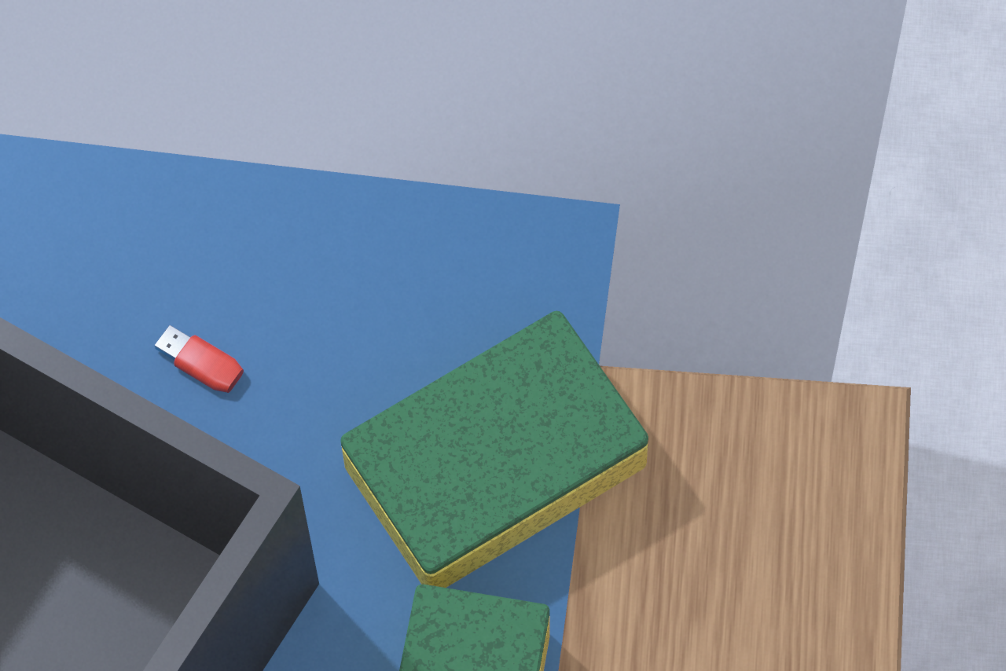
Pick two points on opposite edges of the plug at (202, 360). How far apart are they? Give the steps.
Actual size ~ 4.1 cm
Opposite edges: (161, 336), (237, 381)
Size in pixels = sqrt((237 - 161)**2 + (381 - 336)**2) = 88 px
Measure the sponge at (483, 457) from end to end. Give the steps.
Actual size ~ 11.7 cm
Opposite edges: (379, 520), (610, 381)
Size in pixels = sqrt((610 - 379)**2 + (520 - 381)**2) = 270 px
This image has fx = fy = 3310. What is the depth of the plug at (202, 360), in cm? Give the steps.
Distance = focal length * actual size / size in pixels = 3310 * 4.1 / 88 = 154.2 cm
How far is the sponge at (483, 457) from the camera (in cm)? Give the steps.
Distance = focal length * actual size / size in pixels = 3310 * 11.7 / 270 = 143.4 cm
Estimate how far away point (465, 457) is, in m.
1.43
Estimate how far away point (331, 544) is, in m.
1.45
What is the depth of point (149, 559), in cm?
144.4
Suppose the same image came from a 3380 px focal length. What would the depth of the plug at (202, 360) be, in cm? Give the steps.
Distance = focal length * actual size / size in pixels = 3380 * 4.1 / 88 = 157.5 cm
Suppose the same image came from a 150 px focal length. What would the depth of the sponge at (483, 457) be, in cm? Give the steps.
Distance = focal length * actual size / size in pixels = 150 * 11.7 / 270 = 6.5 cm
